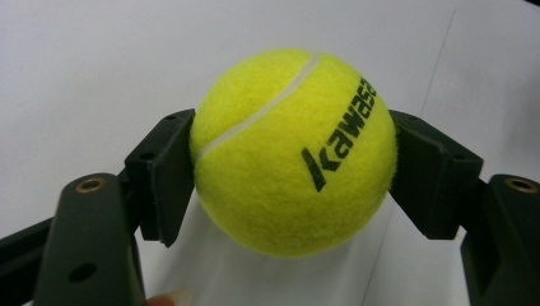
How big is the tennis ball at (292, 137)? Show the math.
True size ≈ 6.3 cm
Edge pixels: (280, 50), (308, 254)
Size in the image = sqrt((308 - 280)^2 + (254 - 50)^2) = 206 px
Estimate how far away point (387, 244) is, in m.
0.126
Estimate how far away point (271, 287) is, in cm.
10.9
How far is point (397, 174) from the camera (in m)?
0.098
